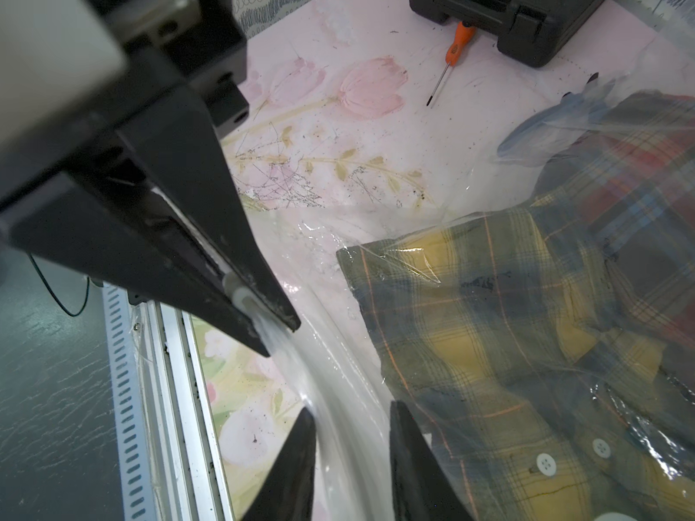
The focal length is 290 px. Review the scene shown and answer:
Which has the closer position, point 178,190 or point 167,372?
point 178,190

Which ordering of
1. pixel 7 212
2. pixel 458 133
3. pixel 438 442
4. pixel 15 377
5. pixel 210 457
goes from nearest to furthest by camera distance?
pixel 7 212 → pixel 438 442 → pixel 210 457 → pixel 458 133 → pixel 15 377

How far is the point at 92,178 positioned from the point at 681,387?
366 millimetres

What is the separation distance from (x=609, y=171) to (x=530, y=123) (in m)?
0.11

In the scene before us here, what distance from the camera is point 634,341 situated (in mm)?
236

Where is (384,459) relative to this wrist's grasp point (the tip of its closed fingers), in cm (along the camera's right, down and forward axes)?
(1.2, 1.8, 1.0)

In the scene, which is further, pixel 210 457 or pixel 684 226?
pixel 210 457

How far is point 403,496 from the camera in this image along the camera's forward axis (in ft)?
0.25

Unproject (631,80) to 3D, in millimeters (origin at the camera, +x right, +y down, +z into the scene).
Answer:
(348, -205, 352)

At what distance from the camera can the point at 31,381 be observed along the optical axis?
43.2cm

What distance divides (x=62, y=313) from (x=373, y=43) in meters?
0.63

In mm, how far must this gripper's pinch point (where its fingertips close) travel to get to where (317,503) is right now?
259

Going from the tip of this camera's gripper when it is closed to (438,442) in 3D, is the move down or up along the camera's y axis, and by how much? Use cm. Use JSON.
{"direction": "down", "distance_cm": 8.6}

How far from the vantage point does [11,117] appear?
5.9cm

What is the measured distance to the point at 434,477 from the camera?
0.07m

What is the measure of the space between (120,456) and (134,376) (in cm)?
8.7

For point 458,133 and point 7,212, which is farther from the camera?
point 458,133

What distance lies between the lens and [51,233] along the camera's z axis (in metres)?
0.07

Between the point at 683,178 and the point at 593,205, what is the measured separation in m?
0.08

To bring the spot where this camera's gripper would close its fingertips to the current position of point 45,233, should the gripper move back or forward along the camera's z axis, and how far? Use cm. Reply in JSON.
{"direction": "back", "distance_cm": 2.9}

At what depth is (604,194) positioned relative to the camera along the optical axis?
0.902 feet

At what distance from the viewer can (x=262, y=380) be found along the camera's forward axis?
35.6 centimetres

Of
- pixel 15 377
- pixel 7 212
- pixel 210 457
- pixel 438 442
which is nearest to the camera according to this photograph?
pixel 7 212

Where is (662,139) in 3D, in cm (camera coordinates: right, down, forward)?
(29.4, -10.5, 26.8)

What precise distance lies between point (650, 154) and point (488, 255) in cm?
16.9

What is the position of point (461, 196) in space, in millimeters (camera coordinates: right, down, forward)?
(143, -75, 362)

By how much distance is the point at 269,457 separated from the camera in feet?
1.08
